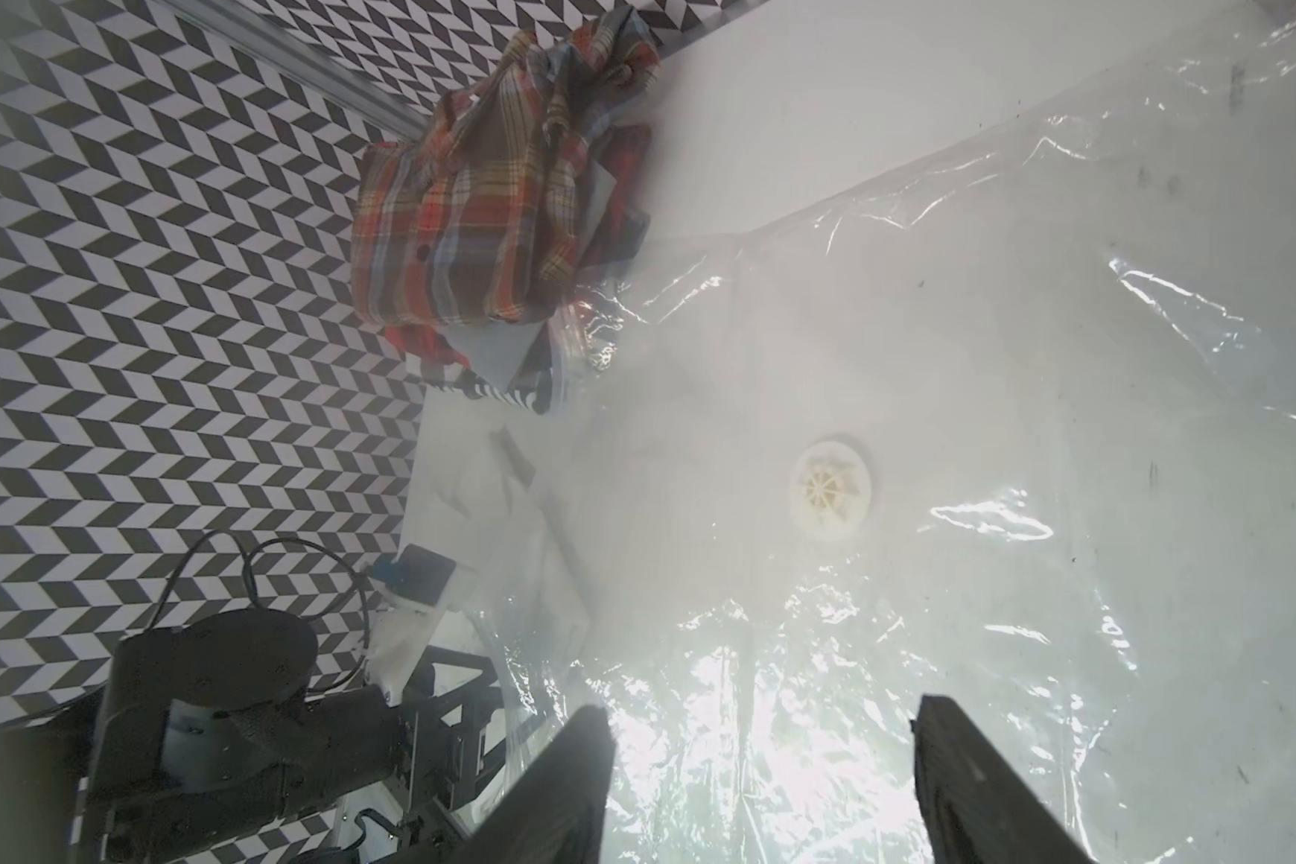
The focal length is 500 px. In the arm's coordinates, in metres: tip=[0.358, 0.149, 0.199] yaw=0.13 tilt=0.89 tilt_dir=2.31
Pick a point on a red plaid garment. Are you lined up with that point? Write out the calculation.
Red plaid garment: pixel (468, 210)
Going straight down, the gripper lands at: (934, 613)
Error right in the image ~ -0.284 m
Error up in the image ~ 0.262 m
Image right, in the arm's axes = (cos(yaw), sin(yaw)) = (cos(0.13), sin(0.13)) = (0.992, 0.130)
Image up, in the arm's axes = (-sin(yaw), cos(yaw)) = (-0.130, 0.992)
Move = error right * image right + error up * image up = -0.284 * (0.992, 0.130) + 0.262 * (-0.130, 0.992) = (-0.316, 0.223) m
New position = tip + move = (0.358, 0.149) + (-0.316, 0.223) = (0.042, 0.372) m
Distance to move = sqrt((-0.316)**2 + 0.223**2) = 0.387 m
Lined up (within 0.02 m)? 0.387 >= 0.02, so no
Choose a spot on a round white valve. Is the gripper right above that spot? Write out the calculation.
Round white valve: pixel (831, 486)
Going straight down, the gripper lands at: (934, 613)
Error right in the image ~ -0.049 m
Error up in the image ~ 0.062 m
Image right, in the arm's axes = (cos(yaw), sin(yaw)) = (cos(0.13), sin(0.13)) = (0.992, 0.130)
Image up, in the arm's axes = (-sin(yaw), cos(yaw)) = (-0.130, 0.992)
Move = error right * image right + error up * image up = -0.049 * (0.992, 0.130) + 0.062 * (-0.130, 0.992) = (-0.057, 0.055) m
New position = tip + move = (0.358, 0.149) + (-0.057, 0.055) = (0.301, 0.204) m
Distance to move = sqrt((-0.057)**2 + 0.055**2) = 0.079 m
Lined up (within 0.02 m)? 0.079 >= 0.02, so no
